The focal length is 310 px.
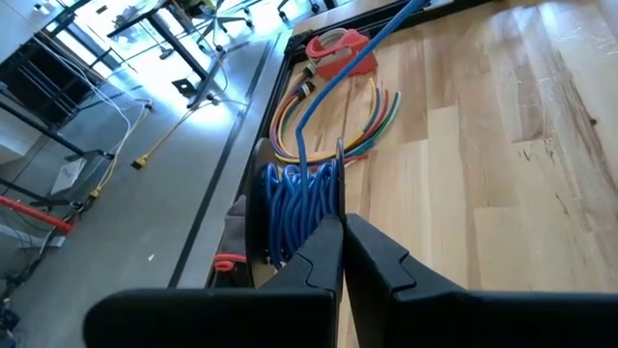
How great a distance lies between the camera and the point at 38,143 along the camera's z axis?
3.944m

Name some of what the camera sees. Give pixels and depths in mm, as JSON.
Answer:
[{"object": "black spool", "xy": [290, 209], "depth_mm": 136}]

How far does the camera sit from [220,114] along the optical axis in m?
2.669

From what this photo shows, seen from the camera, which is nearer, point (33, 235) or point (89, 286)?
point (89, 286)

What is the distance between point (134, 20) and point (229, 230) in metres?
2.487

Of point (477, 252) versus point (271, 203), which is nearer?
point (271, 203)

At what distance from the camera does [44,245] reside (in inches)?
106.05

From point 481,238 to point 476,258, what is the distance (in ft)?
0.075

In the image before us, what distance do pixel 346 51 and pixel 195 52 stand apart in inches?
137.98

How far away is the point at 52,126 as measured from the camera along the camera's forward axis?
13.082 ft

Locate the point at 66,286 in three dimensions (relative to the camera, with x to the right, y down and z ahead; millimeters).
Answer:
(-1743, 775, 2191)

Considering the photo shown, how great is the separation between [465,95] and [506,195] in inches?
6.77

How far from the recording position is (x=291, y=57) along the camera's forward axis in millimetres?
711

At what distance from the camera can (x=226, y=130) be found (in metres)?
2.471

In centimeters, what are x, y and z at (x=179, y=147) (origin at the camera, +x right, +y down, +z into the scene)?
(-113.0, -25.4, 265.3)

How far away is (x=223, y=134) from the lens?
244.5 centimetres

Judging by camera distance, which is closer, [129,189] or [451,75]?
[451,75]

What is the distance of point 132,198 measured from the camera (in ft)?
8.188
